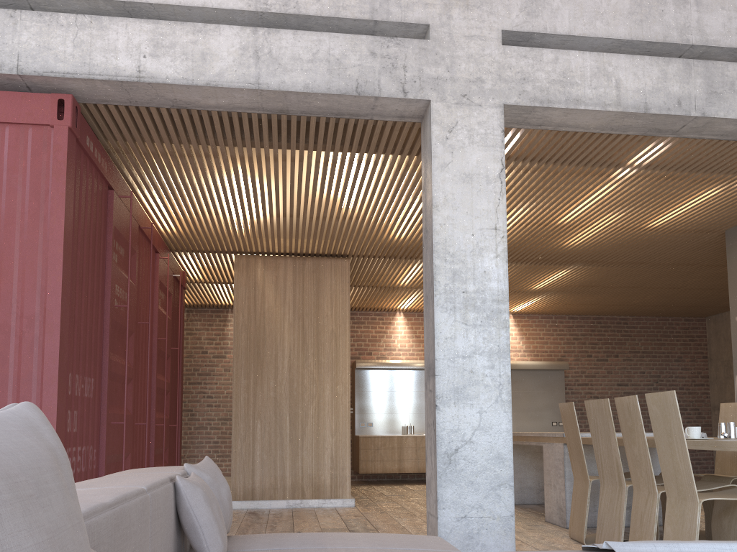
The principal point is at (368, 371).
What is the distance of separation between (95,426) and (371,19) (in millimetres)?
3631

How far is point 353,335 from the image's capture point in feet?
40.0

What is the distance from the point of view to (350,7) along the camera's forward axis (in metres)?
4.39

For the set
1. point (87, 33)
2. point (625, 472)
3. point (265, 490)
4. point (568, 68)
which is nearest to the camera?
point (87, 33)

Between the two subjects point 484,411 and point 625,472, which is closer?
point 484,411

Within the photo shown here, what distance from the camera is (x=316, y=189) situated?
238 inches

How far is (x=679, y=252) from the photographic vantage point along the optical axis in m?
8.29

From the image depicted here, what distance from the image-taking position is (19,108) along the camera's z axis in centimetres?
414

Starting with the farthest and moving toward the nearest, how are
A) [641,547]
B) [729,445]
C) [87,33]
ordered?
[87,33]
[729,445]
[641,547]

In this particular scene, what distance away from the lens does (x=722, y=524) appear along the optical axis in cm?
446

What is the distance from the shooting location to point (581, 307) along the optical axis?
474 inches

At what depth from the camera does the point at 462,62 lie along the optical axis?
4.46 meters

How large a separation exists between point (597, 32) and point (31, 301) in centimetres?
438

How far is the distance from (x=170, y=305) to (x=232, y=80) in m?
4.09

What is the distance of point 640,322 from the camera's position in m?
13.0

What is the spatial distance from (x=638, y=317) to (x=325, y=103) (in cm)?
1038

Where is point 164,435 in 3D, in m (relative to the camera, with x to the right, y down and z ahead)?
(-2.24, 0.71, 6.93)

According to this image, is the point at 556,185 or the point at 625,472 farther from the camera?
the point at 556,185

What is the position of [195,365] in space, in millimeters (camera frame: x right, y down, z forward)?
(-3221, -102, 11746)

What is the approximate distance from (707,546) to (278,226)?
18.9ft

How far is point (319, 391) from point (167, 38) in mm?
4605

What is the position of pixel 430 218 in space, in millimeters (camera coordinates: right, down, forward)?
(430, -1065, 4412)

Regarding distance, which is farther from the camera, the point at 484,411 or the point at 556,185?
the point at 556,185
